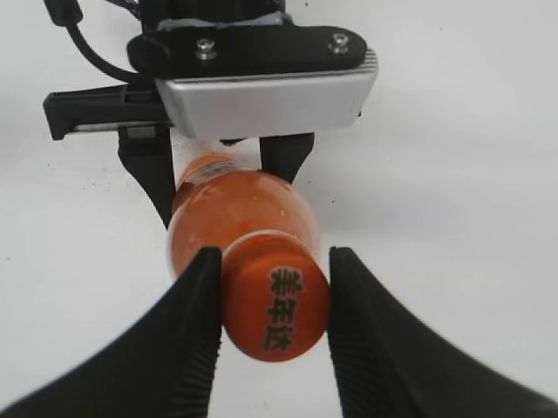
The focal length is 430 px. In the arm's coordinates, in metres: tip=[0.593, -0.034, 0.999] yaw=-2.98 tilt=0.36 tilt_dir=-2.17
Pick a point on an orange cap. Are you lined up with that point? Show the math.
Orange cap: at (277, 306)
Going straight down, the gripper lands at: (276, 282)
Gap right in the picture ≈ -0.004 m
Gap up in the picture ≈ 0.002 m
Picture right, in the arm's axes = (cos(yaw), sin(yaw)) = (cos(-2.98), sin(-2.98)) = (-0.987, -0.161)
Picture up, in the arm's axes = (-sin(yaw), cos(yaw)) = (0.161, -0.987)
Move = gap right × picture right + gap up × picture up = -0.004 × (-0.987, -0.161) + 0.002 × (0.161, -0.987) = (0.004, -0.001) m
Target = tip + move = (0.593, -0.034) + (0.004, -0.001) = (0.597, -0.035) m
Length of the move = √(0.004² + (-0.001)²) = 0.004 m
Lined up (within 0.02 m)? 0.004 < 0.02, so yes
